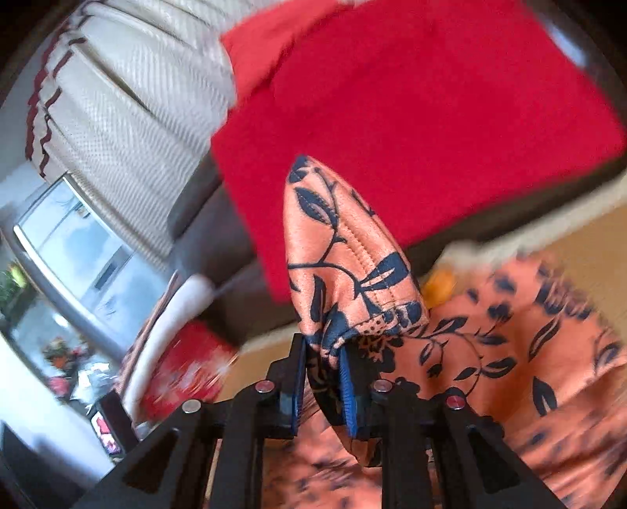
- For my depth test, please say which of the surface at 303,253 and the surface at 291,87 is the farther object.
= surface at 291,87
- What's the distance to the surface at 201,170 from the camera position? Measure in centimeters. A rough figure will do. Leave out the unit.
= 67
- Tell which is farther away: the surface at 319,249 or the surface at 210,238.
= surface at 210,238
